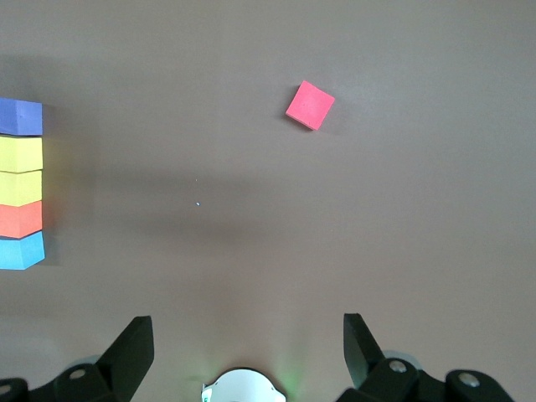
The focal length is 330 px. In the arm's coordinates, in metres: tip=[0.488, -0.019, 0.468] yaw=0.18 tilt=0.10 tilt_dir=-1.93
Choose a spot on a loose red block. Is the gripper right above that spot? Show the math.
Loose red block: at (310, 105)
Spot straight below the gripper: (274, 183)
Error right in the image ≈ 0.061 m
Error up in the image ≈ 0.139 m
Image right, in the arm's axes = (cos(yaw), sin(yaw)) = (cos(0.18), sin(0.18)) = (0.984, 0.179)
Image up, in the arm's axes = (-sin(yaw), cos(yaw)) = (-0.179, 0.984)
Move = error right × image right + error up × image up = 0.061 × (0.984, 0.179) + 0.139 × (-0.179, 0.984) = (0.035, 0.148) m
Goal = tip + move = (0.488, -0.019) + (0.035, 0.148) = (0.523, 0.129) m
Length of the move = √(0.035² + 0.148²) = 0.152 m
Lined up (within 0.02 m)? 0.152 ≥ 0.02, so no
